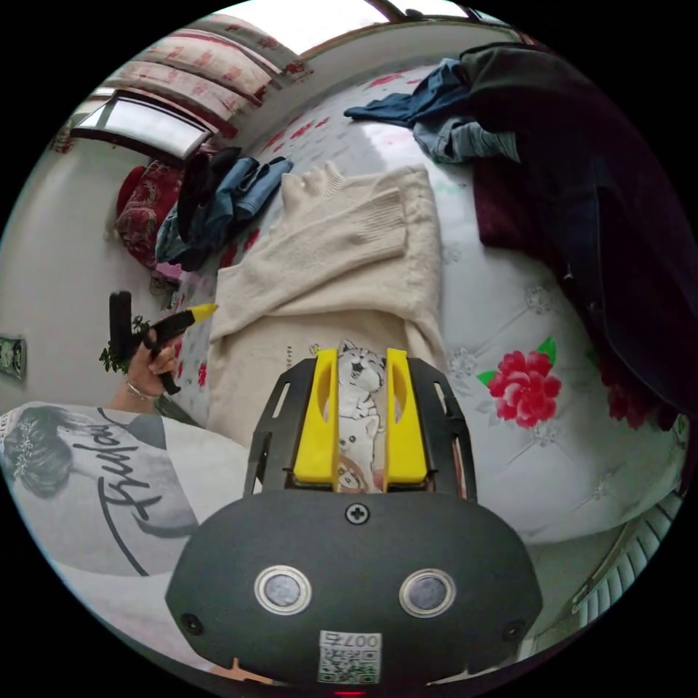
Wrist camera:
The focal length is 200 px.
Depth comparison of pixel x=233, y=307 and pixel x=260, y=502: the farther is pixel x=233, y=307.
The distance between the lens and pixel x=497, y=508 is 6.2 inches.
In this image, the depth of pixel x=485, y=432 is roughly 7.4 inches.
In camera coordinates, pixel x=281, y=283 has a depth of 13.4 inches.
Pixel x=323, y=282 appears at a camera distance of 11.6 inches.
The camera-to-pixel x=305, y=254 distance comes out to 12.6 inches.
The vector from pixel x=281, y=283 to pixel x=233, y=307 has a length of 6.8 inches.
